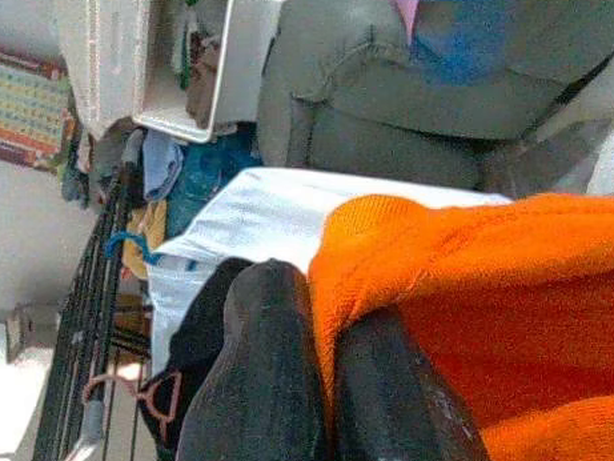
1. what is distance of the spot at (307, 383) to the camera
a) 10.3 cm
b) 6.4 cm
b
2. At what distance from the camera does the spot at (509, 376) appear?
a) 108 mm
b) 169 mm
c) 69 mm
a
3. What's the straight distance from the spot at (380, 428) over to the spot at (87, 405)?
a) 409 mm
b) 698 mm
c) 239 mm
b
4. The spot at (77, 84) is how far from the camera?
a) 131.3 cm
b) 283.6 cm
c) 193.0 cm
a
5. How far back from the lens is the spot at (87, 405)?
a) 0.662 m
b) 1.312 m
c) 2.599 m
a
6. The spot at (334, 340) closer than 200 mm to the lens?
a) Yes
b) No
a
